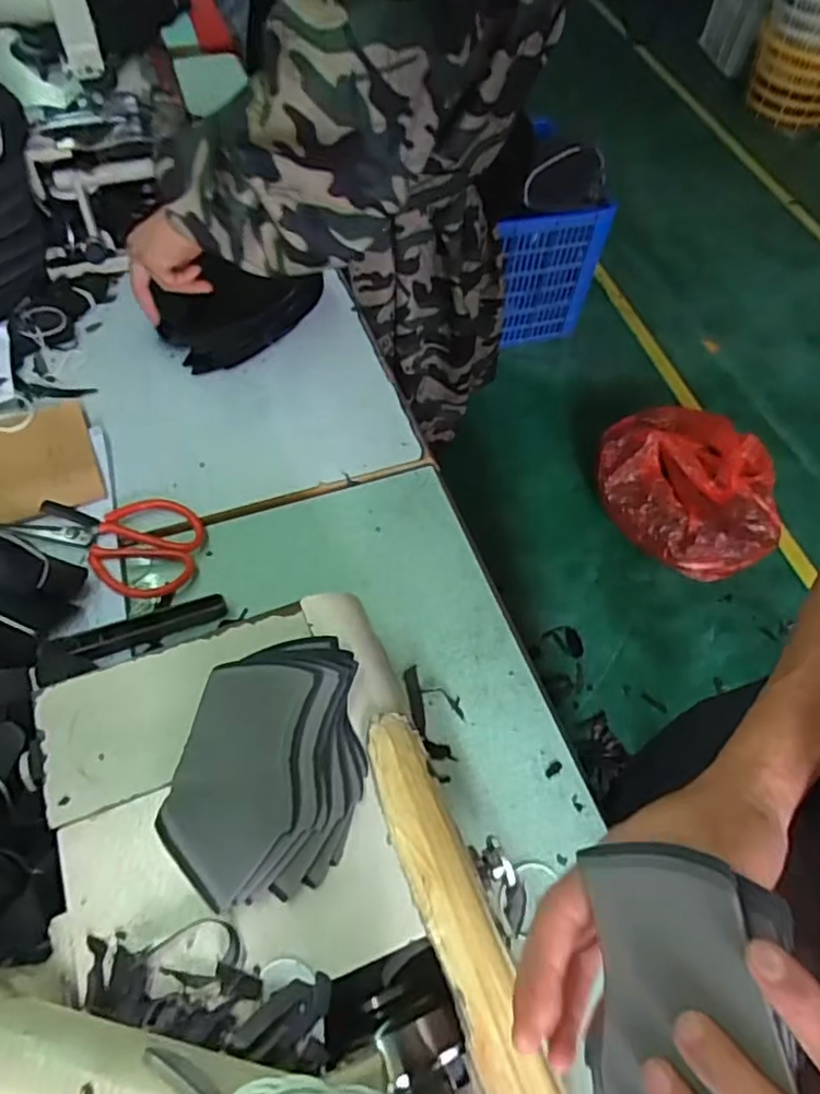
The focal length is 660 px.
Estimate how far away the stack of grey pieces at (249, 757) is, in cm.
40.0
